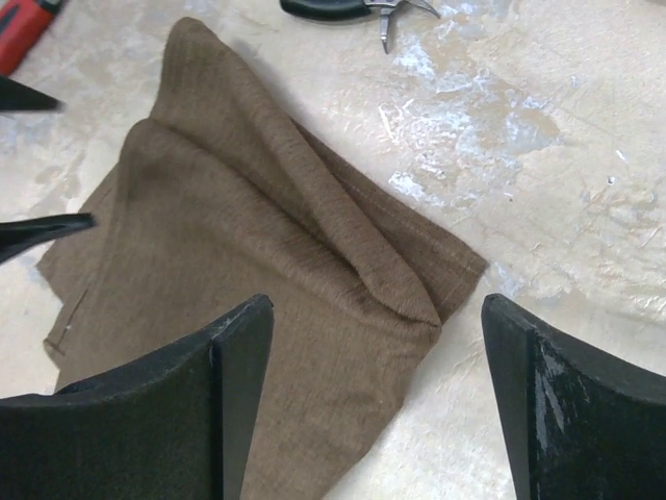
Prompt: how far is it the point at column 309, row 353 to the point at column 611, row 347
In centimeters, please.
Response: 15.9 cm

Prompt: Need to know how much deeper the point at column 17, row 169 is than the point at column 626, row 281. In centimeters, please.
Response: 17.8 cm

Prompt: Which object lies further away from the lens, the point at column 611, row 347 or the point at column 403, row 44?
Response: the point at column 403, row 44

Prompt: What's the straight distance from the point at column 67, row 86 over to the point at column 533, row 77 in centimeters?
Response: 33.4 cm

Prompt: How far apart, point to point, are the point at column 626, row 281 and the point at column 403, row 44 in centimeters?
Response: 17.4 cm

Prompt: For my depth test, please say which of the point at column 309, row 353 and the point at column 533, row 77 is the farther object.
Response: the point at column 309, row 353

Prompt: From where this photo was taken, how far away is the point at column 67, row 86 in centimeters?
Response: 36.2 cm

